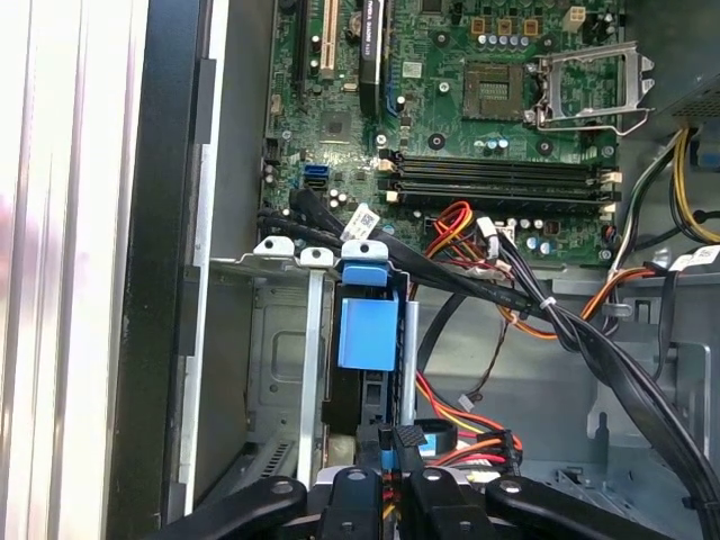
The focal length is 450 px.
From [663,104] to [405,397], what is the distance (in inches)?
9.81

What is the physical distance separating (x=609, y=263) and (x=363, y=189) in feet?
0.579

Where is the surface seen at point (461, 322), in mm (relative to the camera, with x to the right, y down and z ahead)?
(75, 34, 321)

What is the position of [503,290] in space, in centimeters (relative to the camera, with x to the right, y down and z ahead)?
(8.4, 0.9, 25.7)

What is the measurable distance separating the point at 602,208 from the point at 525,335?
0.100 meters

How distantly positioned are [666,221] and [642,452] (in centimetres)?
16.0

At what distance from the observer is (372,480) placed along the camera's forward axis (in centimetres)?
11.3

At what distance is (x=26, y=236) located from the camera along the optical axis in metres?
0.335

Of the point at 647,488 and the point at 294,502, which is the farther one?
the point at 647,488

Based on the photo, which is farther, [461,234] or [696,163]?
[696,163]

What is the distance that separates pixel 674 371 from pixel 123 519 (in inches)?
10.43

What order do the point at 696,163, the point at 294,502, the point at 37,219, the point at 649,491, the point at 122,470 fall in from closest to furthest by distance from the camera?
1. the point at 294,502
2. the point at 122,470
3. the point at 649,491
4. the point at 696,163
5. the point at 37,219

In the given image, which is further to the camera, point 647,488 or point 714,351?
point 647,488

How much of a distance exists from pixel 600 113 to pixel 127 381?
0.310 metres

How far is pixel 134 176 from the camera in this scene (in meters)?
0.155

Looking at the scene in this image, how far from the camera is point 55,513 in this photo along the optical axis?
324 mm

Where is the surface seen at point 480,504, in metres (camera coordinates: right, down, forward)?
(0.029, 0.054, 0.105)

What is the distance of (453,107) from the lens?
12.31 inches

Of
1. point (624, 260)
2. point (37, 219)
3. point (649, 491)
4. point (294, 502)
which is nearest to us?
point (294, 502)

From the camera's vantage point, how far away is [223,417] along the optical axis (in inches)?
9.96

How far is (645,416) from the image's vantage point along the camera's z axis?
0.649ft

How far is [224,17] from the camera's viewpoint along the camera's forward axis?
16.4cm

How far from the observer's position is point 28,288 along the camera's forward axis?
33.3cm
